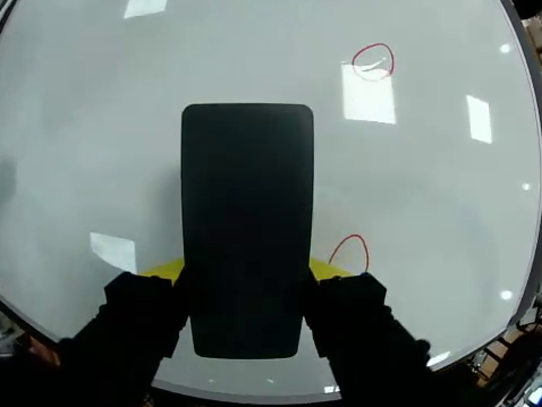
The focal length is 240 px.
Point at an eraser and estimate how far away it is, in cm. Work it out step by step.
Pixel: (246, 215)
Edge pixels: (183, 231), (311, 231)
Size in pixels = 311 − 183 = 128 px
Actual size ≈ 4.8 cm
Distance from the camera = focal length × actual size ÷ size in pixels = 240 × 4.8 ÷ 128 = 9.0 cm
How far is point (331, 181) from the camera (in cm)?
15.3
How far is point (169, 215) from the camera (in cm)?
16.0
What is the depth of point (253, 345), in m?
0.09
